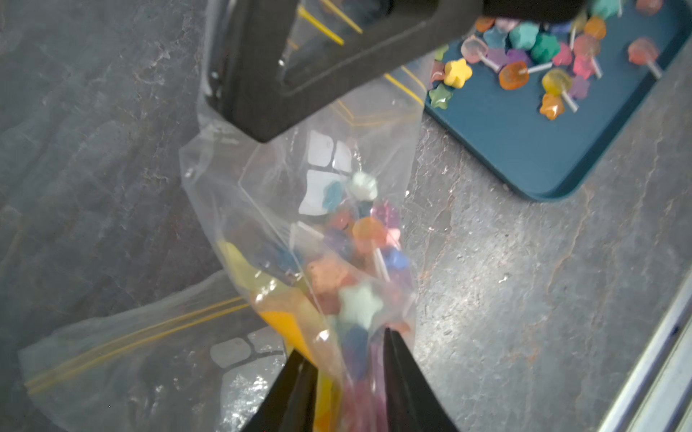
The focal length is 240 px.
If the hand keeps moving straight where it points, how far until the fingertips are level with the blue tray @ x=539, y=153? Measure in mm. Approx. 151 millimetres.
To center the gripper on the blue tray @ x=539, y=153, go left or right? The blue tray @ x=539, y=153? right.
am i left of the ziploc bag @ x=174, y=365 no
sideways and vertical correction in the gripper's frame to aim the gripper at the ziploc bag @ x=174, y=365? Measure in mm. Go 132 millimetres left and 92 millimetres down.
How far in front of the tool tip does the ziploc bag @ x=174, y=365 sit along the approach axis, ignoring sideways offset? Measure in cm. That'd be 5.1 centimetres.
